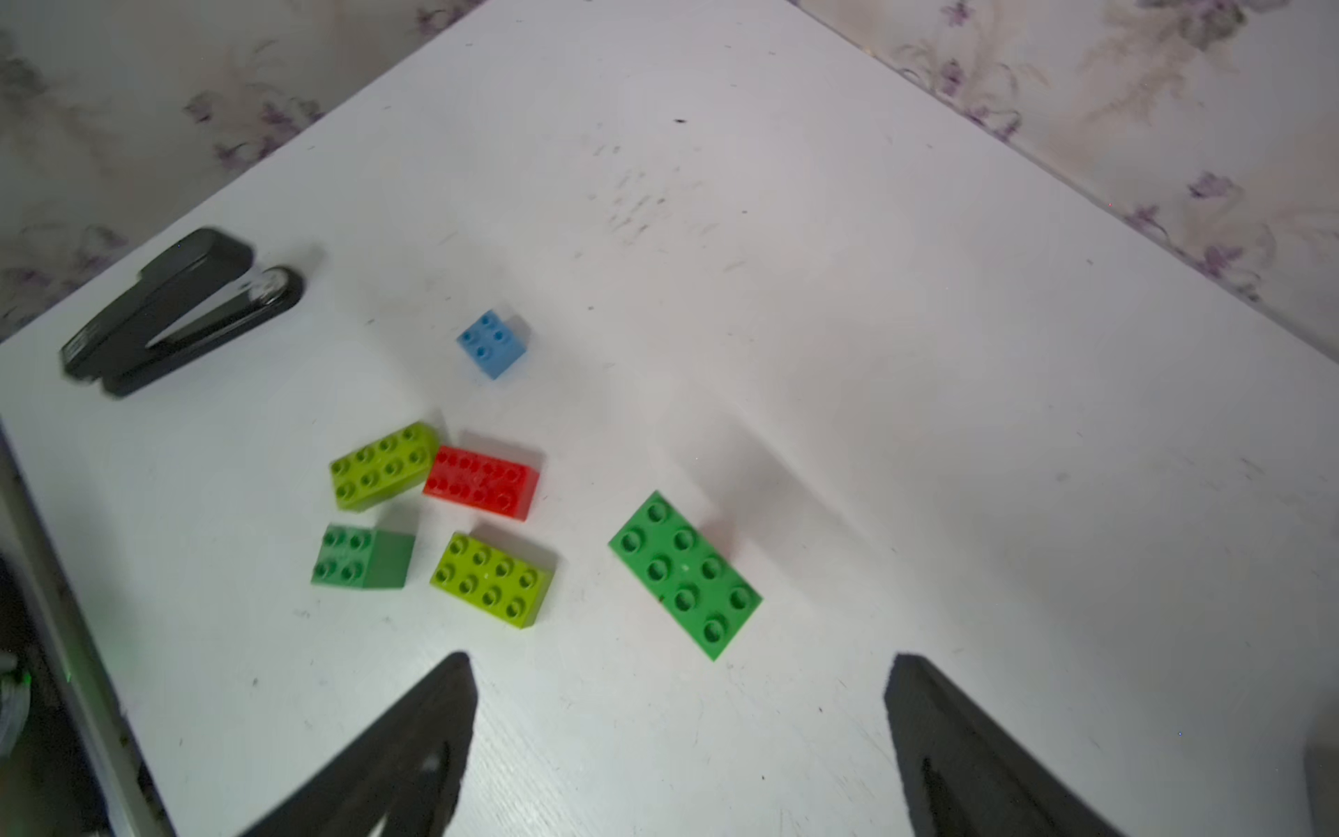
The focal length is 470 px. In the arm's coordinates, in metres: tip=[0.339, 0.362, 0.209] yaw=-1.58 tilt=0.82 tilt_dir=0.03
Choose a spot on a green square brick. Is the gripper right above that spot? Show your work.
Green square brick: pixel (699, 588)
Where the gripper would land: (690, 641)
Error right in the picture: about 0.005 m
Error up in the picture: about 0.019 m
Picture right, in the arm's axes = (cos(yaw), sin(yaw)) = (cos(-1.58), sin(-1.58)) = (-0.009, -1.000)
Picture up, in the arm's axes = (-sin(yaw), cos(yaw)) = (1.000, -0.009)
Move = error right * picture right + error up * picture up = 0.005 * (-0.009, -1.000) + 0.019 * (1.000, -0.009) = (0.019, -0.005) m
New position = tip + move = (0.339, 0.362) + (0.019, -0.005) = (0.358, 0.357) m
Distance to move = sqrt(0.019^2 + (-0.005)^2) = 0.01965 m
Lined up (within 0.02 m)? 0.01965 < 0.02, so yes
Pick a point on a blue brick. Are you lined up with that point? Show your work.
Blue brick: pixel (490, 341)
Where the gripper would land: (690, 641)
Error right in the picture: about -0.141 m
Error up in the picture: about 0.174 m
Picture right, in the arm's axes = (cos(yaw), sin(yaw)) = (cos(-1.58), sin(-1.58)) = (-0.009, -1.000)
Picture up, in the arm's axes = (-sin(yaw), cos(yaw)) = (1.000, -0.009)
Move = error right * picture right + error up * picture up = -0.141 * (-0.009, -1.000) + 0.174 * (1.000, -0.009) = (0.175, 0.139) m
New position = tip + move = (0.339, 0.362) + (0.175, 0.139) = (0.514, 0.501) m
Distance to move = sqrt(0.175^2 + 0.139^2) = 0.223 m
Lined up (within 0.02 m)? 0.223 >= 0.02, so no
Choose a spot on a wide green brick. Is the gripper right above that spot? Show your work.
Wide green brick: pixel (388, 466)
Where the gripper would land: (690, 641)
Error right in the picture: about -0.197 m
Error up in the picture: about 0.090 m
Picture right, in the arm's axes = (cos(yaw), sin(yaw)) = (cos(-1.58), sin(-1.58)) = (-0.009, -1.000)
Picture up, in the arm's axes = (-sin(yaw), cos(yaw)) = (1.000, -0.009)
Move = error right * picture right + error up * picture up = -0.197 * (-0.009, -1.000) + 0.090 * (1.000, -0.009) = (0.092, 0.196) m
New position = tip + move = (0.339, 0.362) + (0.092, 0.196) = (0.431, 0.558) m
Distance to move = sqrt(0.092^2 + 0.196^2) = 0.217 m
Lined up (within 0.02 m)? 0.217 >= 0.02, so no
